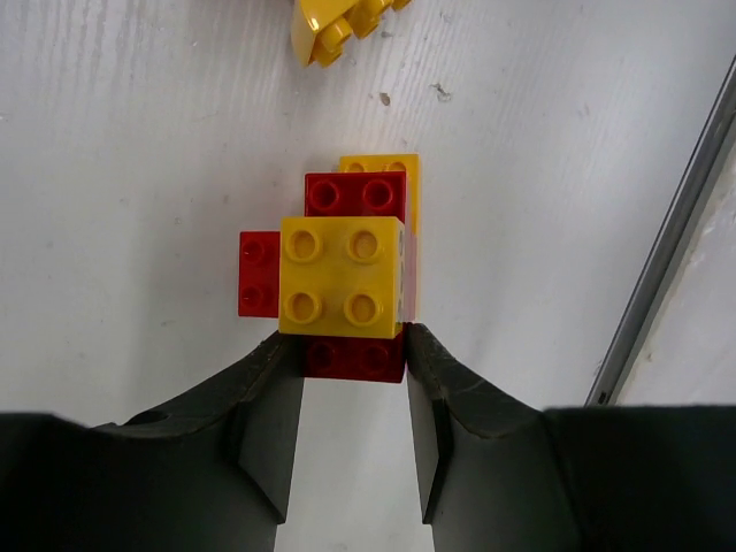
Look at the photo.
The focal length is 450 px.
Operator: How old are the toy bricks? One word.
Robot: Unknown
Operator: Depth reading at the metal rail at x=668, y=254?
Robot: 29.6 cm
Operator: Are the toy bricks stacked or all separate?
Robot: Some are stacked together
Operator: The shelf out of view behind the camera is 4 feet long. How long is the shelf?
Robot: The shelf is 4 feet long.
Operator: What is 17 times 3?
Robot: 17 times 3 is 51.
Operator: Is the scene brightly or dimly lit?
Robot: Fairly brightly lit
